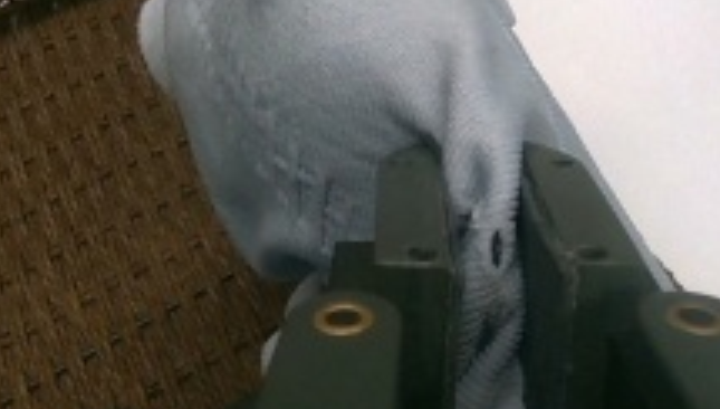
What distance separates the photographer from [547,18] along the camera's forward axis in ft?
1.195

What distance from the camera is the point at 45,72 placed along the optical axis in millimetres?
351

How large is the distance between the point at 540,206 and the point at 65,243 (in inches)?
10.51

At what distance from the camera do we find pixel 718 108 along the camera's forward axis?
0.337 meters

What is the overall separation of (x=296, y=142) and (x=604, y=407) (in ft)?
0.210

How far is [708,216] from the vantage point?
313mm

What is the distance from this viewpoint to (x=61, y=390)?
28.7cm

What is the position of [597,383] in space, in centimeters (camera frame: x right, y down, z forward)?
(2.6, 2.0, 7.9)

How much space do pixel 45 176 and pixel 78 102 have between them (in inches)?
1.56

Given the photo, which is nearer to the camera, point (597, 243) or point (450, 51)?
point (597, 243)

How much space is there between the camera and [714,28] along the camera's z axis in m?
0.358

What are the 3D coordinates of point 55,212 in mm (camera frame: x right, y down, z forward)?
(-130, 3, 320)

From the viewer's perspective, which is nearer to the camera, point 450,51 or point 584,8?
point 450,51

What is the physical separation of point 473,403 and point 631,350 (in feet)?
0.089

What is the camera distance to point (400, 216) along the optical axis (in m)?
0.087

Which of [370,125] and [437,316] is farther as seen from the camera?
[370,125]

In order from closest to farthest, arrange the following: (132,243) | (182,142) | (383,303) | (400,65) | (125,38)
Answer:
(383,303), (400,65), (132,243), (182,142), (125,38)

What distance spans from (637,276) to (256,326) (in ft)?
0.763

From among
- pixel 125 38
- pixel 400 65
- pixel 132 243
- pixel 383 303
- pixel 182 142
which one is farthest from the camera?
pixel 125 38

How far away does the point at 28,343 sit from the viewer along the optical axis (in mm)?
296

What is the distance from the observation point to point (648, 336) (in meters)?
0.069

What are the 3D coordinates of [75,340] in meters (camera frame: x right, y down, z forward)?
(-0.111, 0.053, 0.295)

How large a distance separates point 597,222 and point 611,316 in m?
0.012
